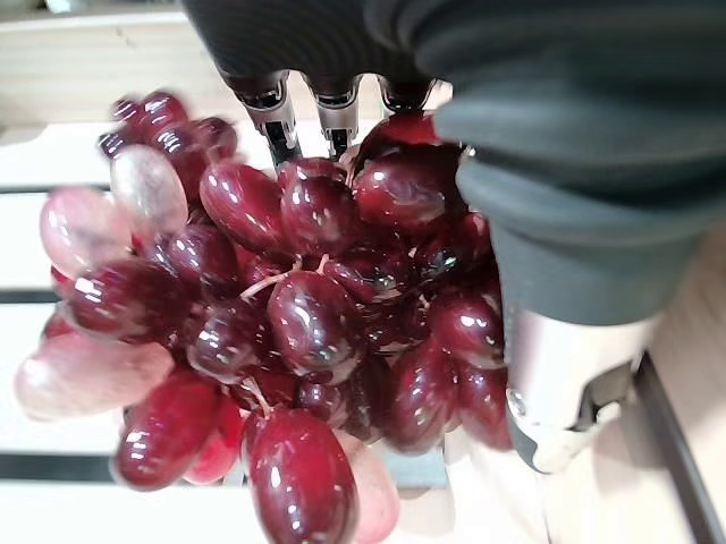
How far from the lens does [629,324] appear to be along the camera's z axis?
0.210 feet

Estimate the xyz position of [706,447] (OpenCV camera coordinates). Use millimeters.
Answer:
(62, 29, 65)

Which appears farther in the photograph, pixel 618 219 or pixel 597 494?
pixel 597 494

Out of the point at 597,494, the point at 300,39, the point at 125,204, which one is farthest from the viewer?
the point at 125,204

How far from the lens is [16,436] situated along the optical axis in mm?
120

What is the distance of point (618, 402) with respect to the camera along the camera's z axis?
78 mm

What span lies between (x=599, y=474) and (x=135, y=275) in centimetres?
13.1

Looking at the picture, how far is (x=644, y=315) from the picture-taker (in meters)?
0.062

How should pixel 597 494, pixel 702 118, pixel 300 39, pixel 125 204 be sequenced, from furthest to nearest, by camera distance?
pixel 125 204, pixel 597 494, pixel 300 39, pixel 702 118

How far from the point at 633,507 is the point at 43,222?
18.2cm

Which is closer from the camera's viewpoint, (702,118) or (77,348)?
(702,118)

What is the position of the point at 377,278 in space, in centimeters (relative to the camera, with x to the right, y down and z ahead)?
(0.1, -0.4, 9.5)

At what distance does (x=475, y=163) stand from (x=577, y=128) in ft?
0.056

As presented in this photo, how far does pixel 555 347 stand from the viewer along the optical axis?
0.233 feet

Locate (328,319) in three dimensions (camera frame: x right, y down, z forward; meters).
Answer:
(-0.011, 0.006, 0.086)

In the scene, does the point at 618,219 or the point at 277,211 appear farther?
the point at 277,211

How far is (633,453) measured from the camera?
0.266 ft

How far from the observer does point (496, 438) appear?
104 millimetres

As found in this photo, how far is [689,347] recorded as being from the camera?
7.0cm

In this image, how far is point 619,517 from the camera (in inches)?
3.26

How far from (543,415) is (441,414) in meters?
0.034

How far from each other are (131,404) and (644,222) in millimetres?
128

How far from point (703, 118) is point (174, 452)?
0.127 metres
